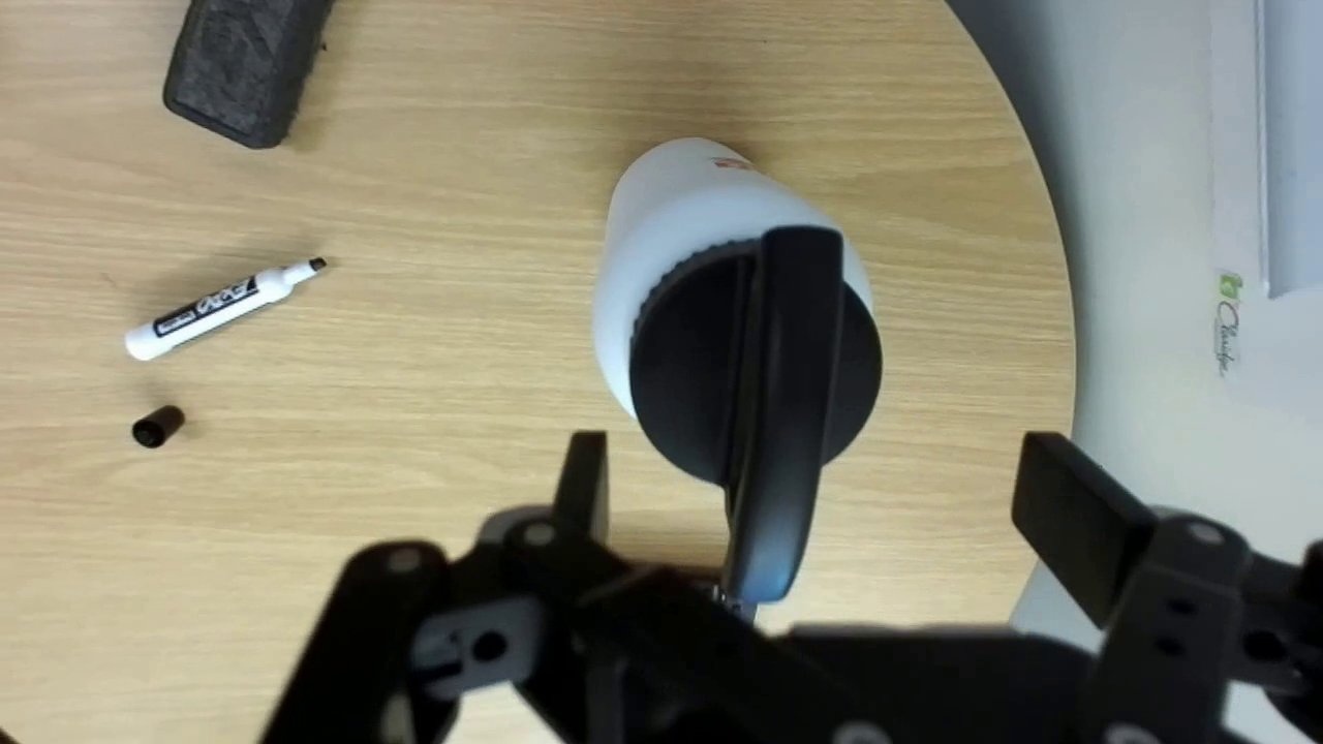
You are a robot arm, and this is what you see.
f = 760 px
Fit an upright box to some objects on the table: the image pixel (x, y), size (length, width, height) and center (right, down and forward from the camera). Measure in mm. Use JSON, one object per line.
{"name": "white dry erase marker", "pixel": [152, 340], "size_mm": [117, 17, 19], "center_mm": [-239, -38, 422]}
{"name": "black marker cap", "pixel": [152, 431], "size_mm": [16, 15, 27], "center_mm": [-288, 30, 441]}

